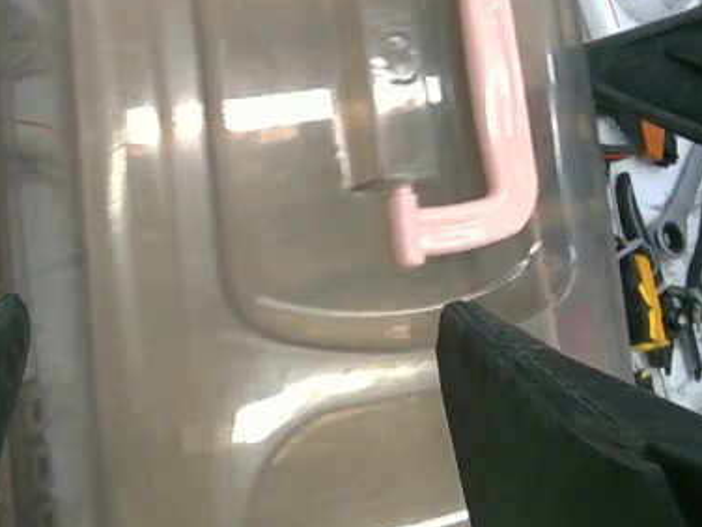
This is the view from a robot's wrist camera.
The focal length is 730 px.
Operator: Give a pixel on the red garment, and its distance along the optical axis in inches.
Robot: can't see any red garment
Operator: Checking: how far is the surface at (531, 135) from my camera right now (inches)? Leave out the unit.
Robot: 9.9
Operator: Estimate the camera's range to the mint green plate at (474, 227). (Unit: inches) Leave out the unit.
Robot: not in view
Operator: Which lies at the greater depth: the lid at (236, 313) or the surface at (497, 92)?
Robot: surface at (497, 92)
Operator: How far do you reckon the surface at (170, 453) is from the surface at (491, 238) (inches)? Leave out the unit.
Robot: 4.6
